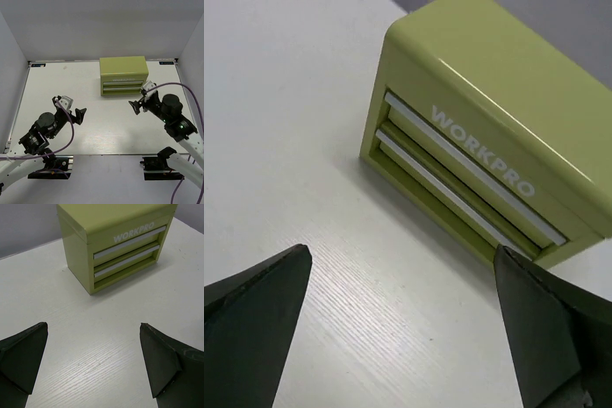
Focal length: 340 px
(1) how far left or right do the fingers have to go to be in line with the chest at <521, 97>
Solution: Compared with the fingertips, the chest at <521, 97> sits off to the side by 10.1 centimetres right.
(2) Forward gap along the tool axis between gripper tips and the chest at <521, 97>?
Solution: The forward offset of the chest at <521, 97> from the gripper's fingertips along the tool axis is 20.0 centimetres.
